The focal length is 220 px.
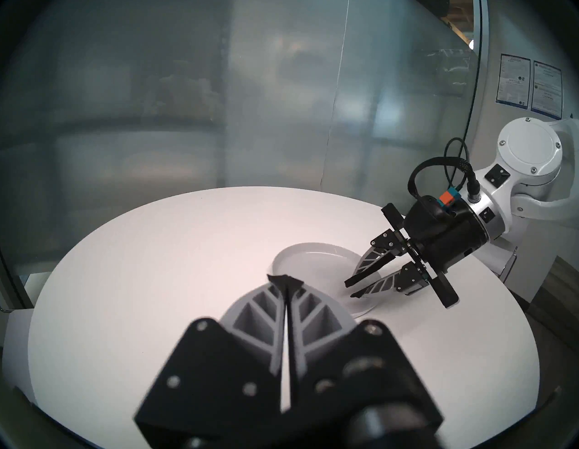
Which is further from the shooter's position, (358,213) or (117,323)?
(358,213)

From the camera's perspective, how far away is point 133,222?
1.541 feet

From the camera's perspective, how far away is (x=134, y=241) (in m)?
0.408

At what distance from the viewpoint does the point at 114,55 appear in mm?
512

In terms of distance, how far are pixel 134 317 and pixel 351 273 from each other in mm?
341

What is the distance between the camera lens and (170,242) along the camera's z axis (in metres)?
0.421

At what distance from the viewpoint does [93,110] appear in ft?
1.824

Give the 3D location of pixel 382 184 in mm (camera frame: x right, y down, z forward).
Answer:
(556, -236, 1292)

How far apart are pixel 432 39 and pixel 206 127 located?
1316 mm

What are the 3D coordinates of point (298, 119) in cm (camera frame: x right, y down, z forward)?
(3.6, -43.0, 88.4)

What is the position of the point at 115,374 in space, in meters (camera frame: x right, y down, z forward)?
(-0.182, 0.157, 0.188)

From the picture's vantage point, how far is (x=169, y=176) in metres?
0.765

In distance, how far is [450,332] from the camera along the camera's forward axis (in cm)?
29.2

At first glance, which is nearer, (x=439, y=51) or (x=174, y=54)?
(x=174, y=54)

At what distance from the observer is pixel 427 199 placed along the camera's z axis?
202 mm

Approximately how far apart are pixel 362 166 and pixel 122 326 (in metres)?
1.171

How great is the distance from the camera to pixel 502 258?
1.157 m

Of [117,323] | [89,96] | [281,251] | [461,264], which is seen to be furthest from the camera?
[89,96]

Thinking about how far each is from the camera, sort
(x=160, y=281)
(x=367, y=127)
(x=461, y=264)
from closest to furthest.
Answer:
(x=160, y=281) < (x=461, y=264) < (x=367, y=127)

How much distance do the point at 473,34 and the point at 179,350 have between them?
2.251m

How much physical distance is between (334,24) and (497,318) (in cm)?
107.1

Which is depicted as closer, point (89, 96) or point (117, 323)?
point (117, 323)

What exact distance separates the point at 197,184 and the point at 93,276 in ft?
1.893
